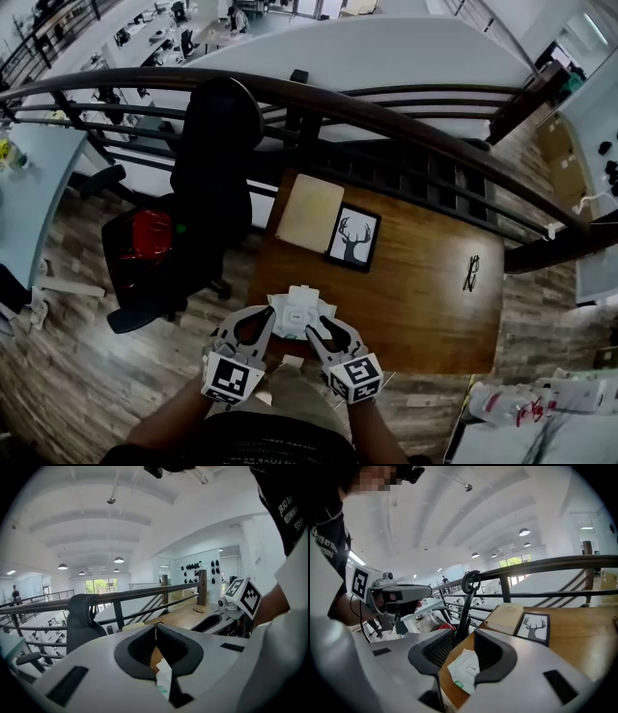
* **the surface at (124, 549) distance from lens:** 442 cm
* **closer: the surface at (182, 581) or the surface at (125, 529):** The surface at (125, 529)
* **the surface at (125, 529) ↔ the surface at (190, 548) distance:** 319 cm
